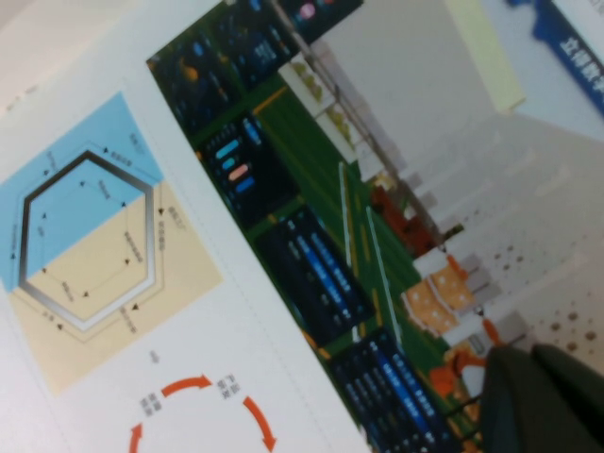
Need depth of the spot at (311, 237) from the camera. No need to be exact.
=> 15 cm
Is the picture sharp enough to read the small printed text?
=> No, the image is soft and blurry, so the small text is hard to read.
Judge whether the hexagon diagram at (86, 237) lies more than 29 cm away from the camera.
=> No
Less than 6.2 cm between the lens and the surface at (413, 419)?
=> No
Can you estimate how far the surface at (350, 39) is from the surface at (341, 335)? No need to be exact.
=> 8 cm
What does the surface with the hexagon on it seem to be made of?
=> It looks like printed paper or a similar thin printed sheet.
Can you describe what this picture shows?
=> It is a blurry, tilted close-up of printed material with a hexagon diagram on blue and tan, orange curved arrows, and a colourful illustration with dark panels and green areas, with a dark object at the lower right corner.
